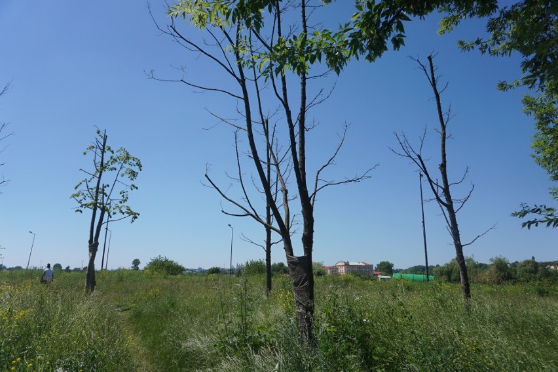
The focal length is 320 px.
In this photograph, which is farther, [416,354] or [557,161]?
[557,161]

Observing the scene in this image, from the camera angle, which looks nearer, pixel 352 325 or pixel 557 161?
pixel 352 325

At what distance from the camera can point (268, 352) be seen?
4.55 metres

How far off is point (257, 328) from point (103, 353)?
2.33 metres

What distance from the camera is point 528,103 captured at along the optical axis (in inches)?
589

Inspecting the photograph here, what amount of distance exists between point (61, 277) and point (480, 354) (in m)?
26.9

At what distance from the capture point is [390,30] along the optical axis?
3561 millimetres

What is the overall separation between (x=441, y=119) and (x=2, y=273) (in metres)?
27.3

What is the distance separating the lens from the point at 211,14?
3812mm

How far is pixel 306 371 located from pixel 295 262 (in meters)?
1.37

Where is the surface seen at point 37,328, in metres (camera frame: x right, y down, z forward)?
(-3.94, 2.31, 5.20)

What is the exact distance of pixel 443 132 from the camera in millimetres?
7473

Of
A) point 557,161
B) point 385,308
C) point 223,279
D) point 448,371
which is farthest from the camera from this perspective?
point 223,279

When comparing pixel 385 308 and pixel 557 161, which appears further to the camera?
pixel 557 161

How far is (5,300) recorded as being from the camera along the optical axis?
6.40 metres

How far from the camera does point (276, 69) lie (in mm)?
3719

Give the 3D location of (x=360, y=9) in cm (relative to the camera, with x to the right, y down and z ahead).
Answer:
(86, -185, 336)

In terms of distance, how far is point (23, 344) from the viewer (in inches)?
183

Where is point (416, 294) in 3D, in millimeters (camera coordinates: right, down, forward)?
(4122, 3266, 9594)

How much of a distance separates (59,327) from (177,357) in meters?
2.06

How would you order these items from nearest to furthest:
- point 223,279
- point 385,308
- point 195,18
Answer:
point 195,18 → point 385,308 → point 223,279

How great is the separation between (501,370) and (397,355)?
1.02 metres

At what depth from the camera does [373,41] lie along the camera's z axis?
356 centimetres
